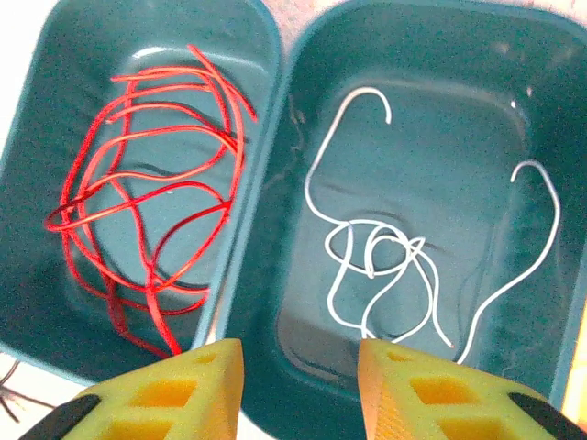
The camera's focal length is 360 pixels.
> What's the distance to pixel column 274, row 346 from the camera position in mm?
242
> How much distance separates the camera from pixel column 43, row 257 in mm?
259
> Pixel column 216, row 116 or pixel column 271, row 181, which one's closer?
pixel column 271, row 181
> What depth does the camera see pixel column 537, row 181 at in mm?
209
> camera to pixel column 301, row 98 distance pls
[mm]
216
> What's the distance from my viewpoint to pixel column 374, row 27 in mm?
204
> How far is pixel column 43, row 257 located from pixel column 271, row 181 in mm?
185
> Work out how far pixel column 537, row 181 is from pixel column 274, row 346. [mm]
193
